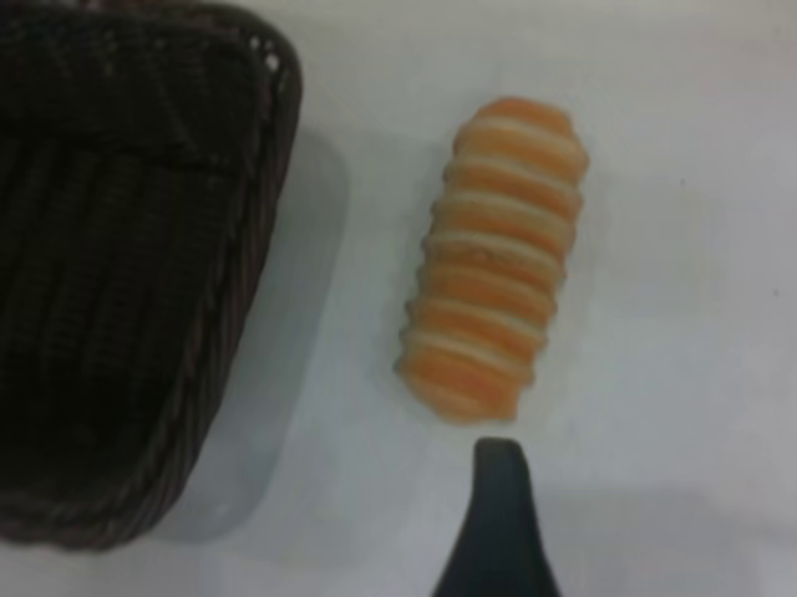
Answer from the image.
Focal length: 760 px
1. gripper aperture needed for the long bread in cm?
roughly 6.1 centimetres
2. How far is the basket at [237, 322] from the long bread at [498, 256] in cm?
roughly 11.3 centimetres
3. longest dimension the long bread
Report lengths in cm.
roughly 15.0 centimetres
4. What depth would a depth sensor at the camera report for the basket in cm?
roughly 26.9 centimetres
